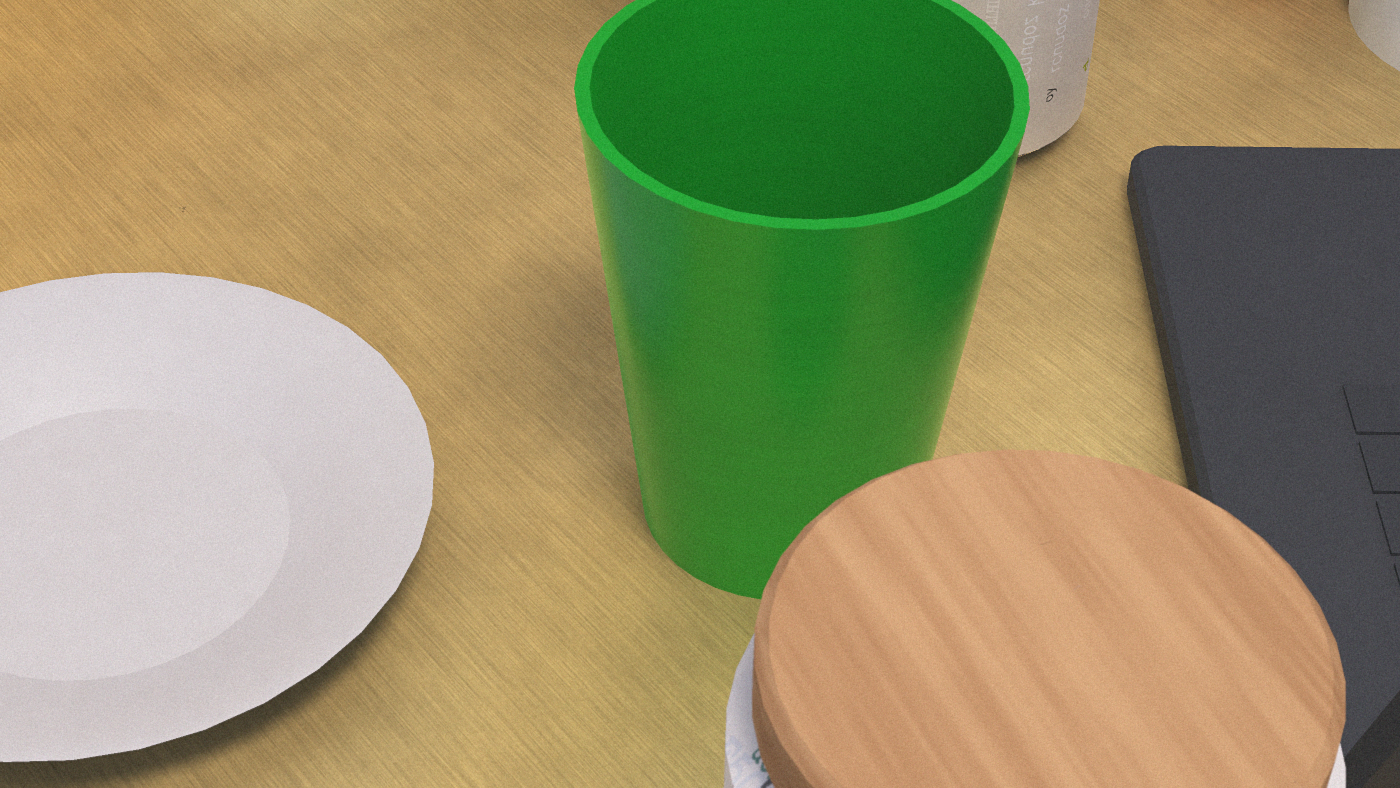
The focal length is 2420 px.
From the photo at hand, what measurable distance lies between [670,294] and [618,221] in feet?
0.06

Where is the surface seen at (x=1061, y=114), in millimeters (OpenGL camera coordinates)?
(95, 74, -636)

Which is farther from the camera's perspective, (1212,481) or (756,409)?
(1212,481)

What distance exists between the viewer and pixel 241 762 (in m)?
0.49

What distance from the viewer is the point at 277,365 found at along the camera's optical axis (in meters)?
0.56

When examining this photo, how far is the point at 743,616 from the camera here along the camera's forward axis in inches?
20.58

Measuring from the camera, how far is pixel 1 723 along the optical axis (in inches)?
18.89

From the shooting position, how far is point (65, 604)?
517mm

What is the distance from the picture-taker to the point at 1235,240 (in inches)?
23.67

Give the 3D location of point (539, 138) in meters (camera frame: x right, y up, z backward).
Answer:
(-0.043, 0.068, -0.648)

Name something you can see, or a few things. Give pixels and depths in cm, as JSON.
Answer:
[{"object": "cup", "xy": [790, 310], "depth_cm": 45.6}]

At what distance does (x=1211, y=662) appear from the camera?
32.8 centimetres

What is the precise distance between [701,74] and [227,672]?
0.16 meters

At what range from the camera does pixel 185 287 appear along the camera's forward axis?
1.880 feet

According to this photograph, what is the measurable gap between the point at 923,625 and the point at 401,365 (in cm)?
27.2

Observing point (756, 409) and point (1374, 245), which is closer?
point (756, 409)

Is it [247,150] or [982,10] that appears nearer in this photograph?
[982,10]

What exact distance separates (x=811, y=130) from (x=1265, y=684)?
227 millimetres
